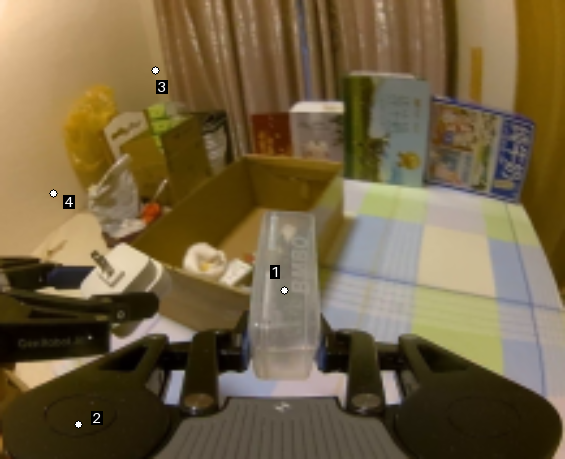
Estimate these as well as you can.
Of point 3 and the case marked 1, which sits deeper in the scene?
point 3
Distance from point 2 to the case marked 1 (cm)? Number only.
9
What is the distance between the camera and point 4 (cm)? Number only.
127
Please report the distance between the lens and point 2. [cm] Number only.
4
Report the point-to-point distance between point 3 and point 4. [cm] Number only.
114
